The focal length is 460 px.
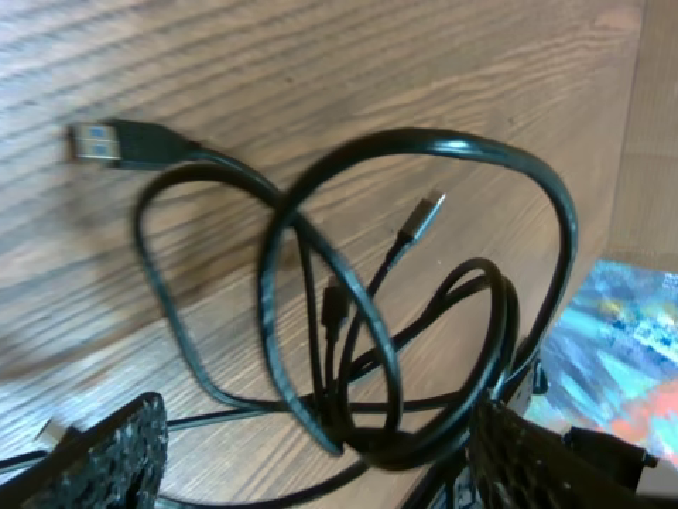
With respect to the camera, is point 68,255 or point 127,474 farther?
point 68,255

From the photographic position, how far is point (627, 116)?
2.568 feet

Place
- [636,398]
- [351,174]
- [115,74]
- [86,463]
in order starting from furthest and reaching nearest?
[636,398], [351,174], [115,74], [86,463]

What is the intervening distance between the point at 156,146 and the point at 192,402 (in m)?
0.120

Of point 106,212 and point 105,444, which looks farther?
point 106,212

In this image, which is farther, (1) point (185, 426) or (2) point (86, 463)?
(1) point (185, 426)

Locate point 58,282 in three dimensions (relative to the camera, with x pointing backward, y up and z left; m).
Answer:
(-0.158, -0.010, 0.099)

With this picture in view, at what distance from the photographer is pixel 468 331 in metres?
0.459

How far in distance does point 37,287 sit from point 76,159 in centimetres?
4.6

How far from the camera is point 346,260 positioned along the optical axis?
284 millimetres

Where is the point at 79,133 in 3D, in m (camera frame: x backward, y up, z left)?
(-0.153, 0.041, 0.088)

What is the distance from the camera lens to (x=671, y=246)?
0.833m

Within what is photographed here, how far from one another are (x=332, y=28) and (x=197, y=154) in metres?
0.101

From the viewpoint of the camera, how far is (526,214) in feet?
1.676

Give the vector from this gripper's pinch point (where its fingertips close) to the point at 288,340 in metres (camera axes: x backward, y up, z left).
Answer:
(-0.165, -0.015, 0.025)

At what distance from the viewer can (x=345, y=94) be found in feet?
0.817

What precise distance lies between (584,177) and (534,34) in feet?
1.007

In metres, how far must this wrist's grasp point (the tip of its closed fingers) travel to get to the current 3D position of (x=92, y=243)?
0.117

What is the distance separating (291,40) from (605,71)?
57.4 cm

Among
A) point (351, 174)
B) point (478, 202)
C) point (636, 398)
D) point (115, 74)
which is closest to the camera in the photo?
point (115, 74)

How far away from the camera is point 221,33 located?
0.607ft

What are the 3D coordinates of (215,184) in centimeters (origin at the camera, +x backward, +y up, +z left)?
(-20.0, 3.1, 5.4)

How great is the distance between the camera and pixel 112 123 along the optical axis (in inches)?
6.30

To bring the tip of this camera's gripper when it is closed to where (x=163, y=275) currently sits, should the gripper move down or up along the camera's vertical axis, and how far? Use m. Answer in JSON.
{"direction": "up", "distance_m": 0.025}

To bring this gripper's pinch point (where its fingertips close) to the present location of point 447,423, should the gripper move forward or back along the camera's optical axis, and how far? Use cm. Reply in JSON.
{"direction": "forward", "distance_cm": 6.9}

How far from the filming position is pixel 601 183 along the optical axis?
74.3 centimetres

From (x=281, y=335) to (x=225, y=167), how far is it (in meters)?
0.102
